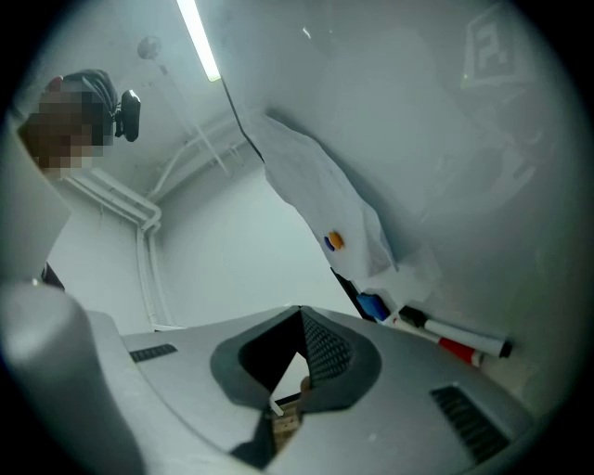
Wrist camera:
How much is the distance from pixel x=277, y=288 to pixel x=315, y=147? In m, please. 1.416 m
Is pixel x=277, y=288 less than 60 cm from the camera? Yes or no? No
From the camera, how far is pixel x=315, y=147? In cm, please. 11.5 cm
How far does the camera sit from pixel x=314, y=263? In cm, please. 144.6 cm
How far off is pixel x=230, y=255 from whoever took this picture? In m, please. 1.522 m
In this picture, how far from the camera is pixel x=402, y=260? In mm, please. 98 mm
